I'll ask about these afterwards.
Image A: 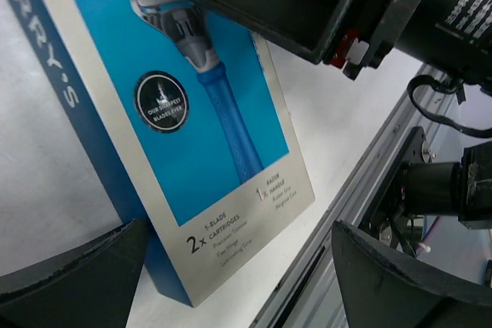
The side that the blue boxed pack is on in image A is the left.
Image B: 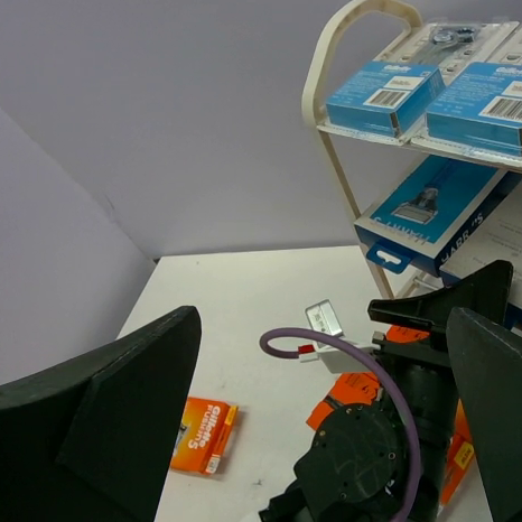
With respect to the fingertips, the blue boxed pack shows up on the right side of the frame.
